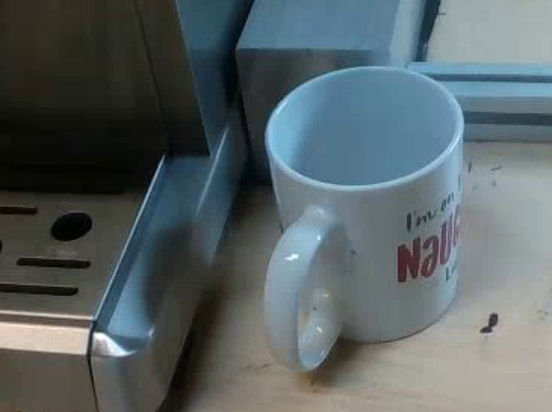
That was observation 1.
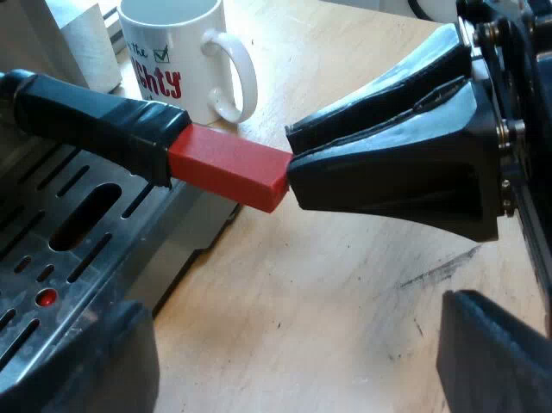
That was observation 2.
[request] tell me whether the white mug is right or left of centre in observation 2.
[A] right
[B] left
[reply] B
